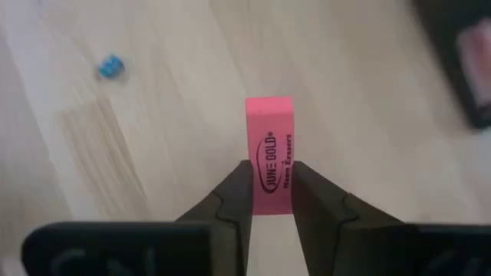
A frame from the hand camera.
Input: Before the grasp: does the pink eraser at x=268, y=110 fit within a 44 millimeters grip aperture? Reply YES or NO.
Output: YES
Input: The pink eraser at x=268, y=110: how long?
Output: Best guess, 48 millimeters.
